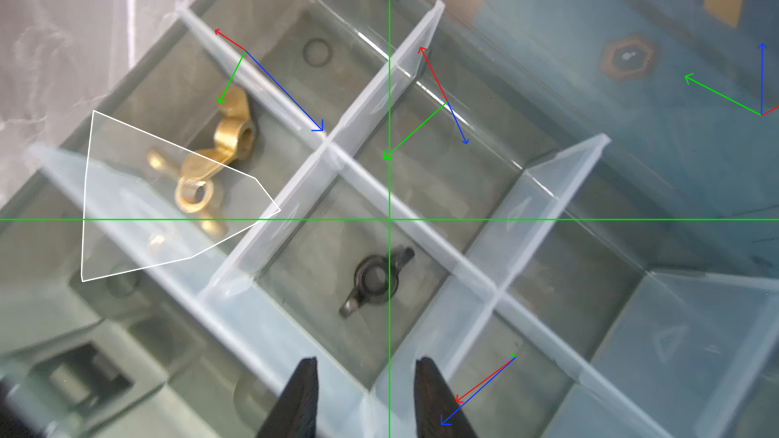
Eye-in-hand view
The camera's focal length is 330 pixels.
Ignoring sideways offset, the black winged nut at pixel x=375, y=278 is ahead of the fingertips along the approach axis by 60 mm.
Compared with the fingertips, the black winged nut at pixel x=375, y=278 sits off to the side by 6 mm right.
